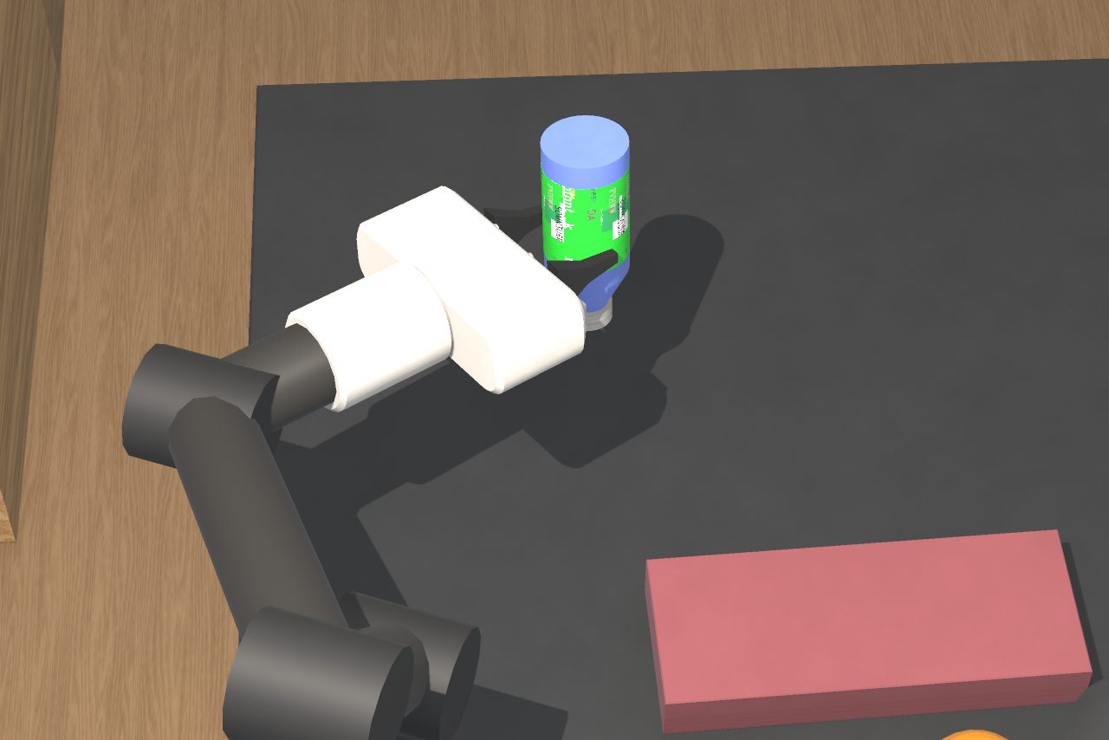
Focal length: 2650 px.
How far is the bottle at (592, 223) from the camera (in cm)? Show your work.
Actual size ~ 5.1 cm
Edges: (542, 223), (629, 223)
Size in the image = 629 - 542 = 87 px
Distance from the camera = focal length * actual size / size in the image = 2650 * 5.1 / 87 = 155.3 cm
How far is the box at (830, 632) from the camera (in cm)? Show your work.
Actual size ~ 25.7 cm
Edges: (652, 646), (1078, 614)
Size in the image = sqrt((1078 - 652)**2 + (646 - 614)**2) = 427 px
Distance from the camera = focal length * actual size / size in the image = 2650 * 25.7 / 427 = 159.5 cm
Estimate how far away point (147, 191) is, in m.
2.82
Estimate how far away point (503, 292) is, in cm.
150.3
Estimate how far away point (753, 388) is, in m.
1.74
